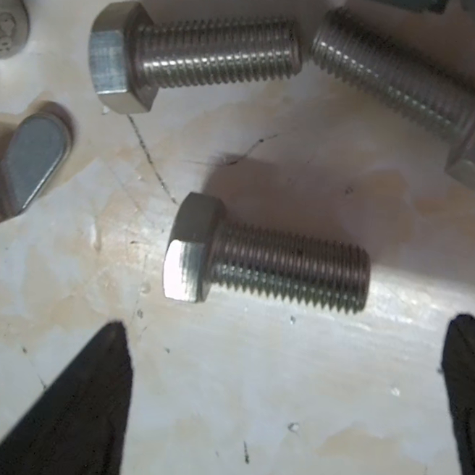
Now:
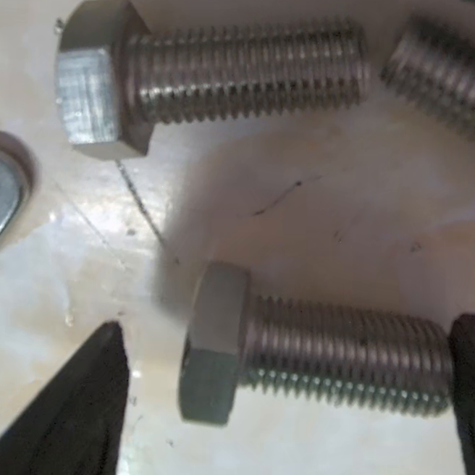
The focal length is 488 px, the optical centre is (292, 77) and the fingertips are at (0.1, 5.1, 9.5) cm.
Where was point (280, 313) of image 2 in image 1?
[241, 232]
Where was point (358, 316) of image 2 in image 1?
[300, 238]
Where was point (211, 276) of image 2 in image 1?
[191, 199]
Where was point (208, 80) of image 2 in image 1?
[189, 56]
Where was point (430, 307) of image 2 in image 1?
[361, 237]
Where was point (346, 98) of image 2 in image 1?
[284, 69]
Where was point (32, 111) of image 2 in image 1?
[75, 87]
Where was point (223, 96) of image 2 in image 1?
[199, 68]
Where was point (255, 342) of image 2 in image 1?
[219, 249]
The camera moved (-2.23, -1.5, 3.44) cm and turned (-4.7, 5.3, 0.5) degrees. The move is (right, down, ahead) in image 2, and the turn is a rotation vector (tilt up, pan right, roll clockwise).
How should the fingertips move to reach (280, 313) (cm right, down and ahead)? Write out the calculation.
Same point in image 1: (241, 232)
Lens distortion: small
With the camera's turn undone = (241, 232) rotated by (4.7, -5.3, -0.5) degrees = (198, 191)
Parallax in y = 191 − 313 = -122 px
Pixels from centre = 191 − 77 = 114 px
Depth = (focal length × move down − pixels from centre × move ahead) / parallax = (488 × (-1.5) − 114 × 3.44) / (-122) = (-732 − 392.16) / (-122) = -1124.16 / (-122) = 9.2 cm
Right of the camera ≈ -0.2 cm
Down from the camera ≈ 4.1 cm
Offset = (right, down, depth) − fingertips = (-0.2, 4.1, 9.2) − (0.1, 5.1, 9.5) = (-0.3, -1.0, -0.3) cm
Between the fingers? yes
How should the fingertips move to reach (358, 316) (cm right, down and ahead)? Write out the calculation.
Same point in image 1: (300, 238)
Lens distortion: small
With the camera's turn undone = (300, 238) rotated by (4.7, -5.3, -0.5) degrees = (256, 195)
Parallax in y = 195 − 316 = -121 px
Pixels from centre = 195 − 77 = 118 px
Depth = (focal length × move down − pixels from centre × move ahead) / parallax = (488 × (-1.5) − 118 × 3.44) / (-121) = (-732 − 405.92) / (-121) = -1137.92 / (-121) = 9.4 cm
Right of the camera ≈ 1.3 cm
Down from the camera ≈ 4.3 cm
Offset = (right, down, depth) − fingertips = (1.3, 4.3, 9.4) − (0.1, 5.1, 9.5) = (1.2, -0.8, -0.1) cm
Between the fingers? yes
